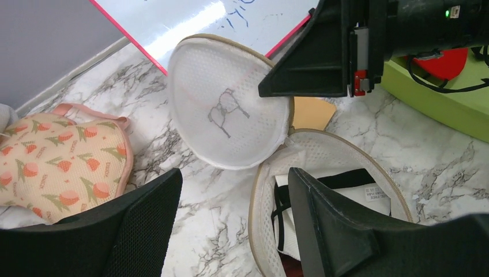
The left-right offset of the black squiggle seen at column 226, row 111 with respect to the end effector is 1.3 centimetres left.
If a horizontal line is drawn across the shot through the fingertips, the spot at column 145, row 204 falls below it.
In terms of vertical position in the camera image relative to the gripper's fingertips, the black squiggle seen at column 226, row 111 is further up.
